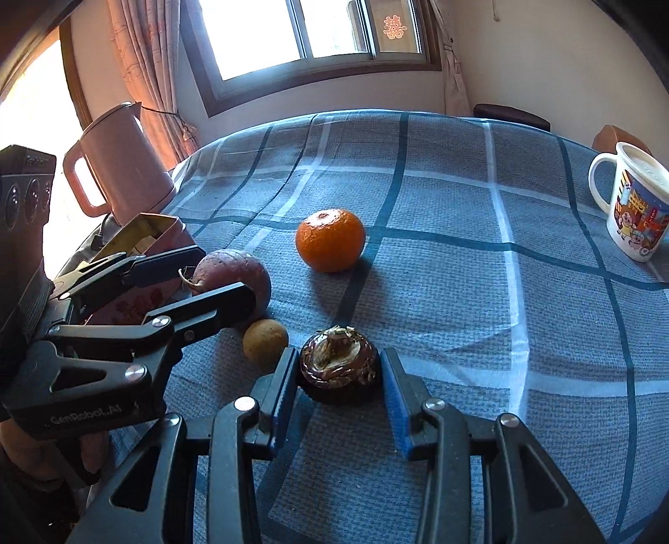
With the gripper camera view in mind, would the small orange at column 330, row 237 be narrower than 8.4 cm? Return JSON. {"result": true}
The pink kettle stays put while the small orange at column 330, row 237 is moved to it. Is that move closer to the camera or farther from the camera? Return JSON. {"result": "farther"}
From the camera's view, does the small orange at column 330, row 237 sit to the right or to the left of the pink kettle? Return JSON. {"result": "right"}
